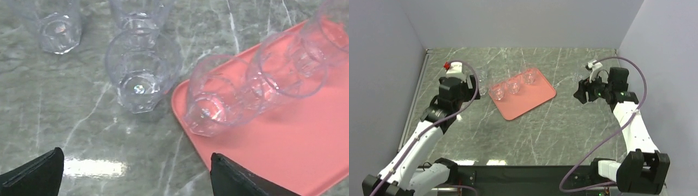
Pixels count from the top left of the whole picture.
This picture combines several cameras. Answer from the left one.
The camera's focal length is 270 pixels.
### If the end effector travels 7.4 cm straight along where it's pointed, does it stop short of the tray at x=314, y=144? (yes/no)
Yes.

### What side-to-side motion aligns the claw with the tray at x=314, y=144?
Right by 241 mm.

